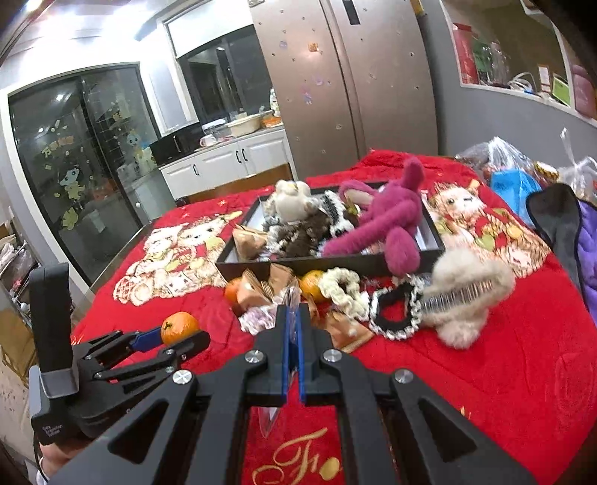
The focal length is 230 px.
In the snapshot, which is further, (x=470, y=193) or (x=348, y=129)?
(x=348, y=129)

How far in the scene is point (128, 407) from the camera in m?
0.078

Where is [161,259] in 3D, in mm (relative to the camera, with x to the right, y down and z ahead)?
(-310, 37, 455)

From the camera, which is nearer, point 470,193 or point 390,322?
point 390,322

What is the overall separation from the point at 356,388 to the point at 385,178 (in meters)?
0.523

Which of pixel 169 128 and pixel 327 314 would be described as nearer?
pixel 327 314

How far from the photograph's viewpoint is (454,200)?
34.9cm

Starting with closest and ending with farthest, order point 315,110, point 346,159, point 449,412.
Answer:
point 449,412, point 315,110, point 346,159

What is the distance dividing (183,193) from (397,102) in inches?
77.87

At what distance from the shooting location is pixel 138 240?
24.65 inches

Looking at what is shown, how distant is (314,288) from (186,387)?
0.212 metres

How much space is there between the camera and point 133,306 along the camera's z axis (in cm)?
34.3

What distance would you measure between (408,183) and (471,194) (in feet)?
0.683

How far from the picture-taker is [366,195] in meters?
0.387

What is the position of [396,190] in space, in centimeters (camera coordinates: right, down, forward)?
(13.3, -7.1, 28.8)

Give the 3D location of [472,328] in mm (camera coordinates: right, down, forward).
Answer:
(165, 79, 160)

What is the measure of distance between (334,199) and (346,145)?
102.1 cm

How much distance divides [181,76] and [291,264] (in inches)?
99.34

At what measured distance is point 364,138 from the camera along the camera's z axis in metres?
1.194

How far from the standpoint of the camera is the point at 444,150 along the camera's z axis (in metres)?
1.124

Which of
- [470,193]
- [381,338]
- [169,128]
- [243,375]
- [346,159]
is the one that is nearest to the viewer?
[243,375]

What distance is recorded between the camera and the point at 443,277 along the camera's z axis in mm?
195

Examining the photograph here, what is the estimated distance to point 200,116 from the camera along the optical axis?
1.998 metres
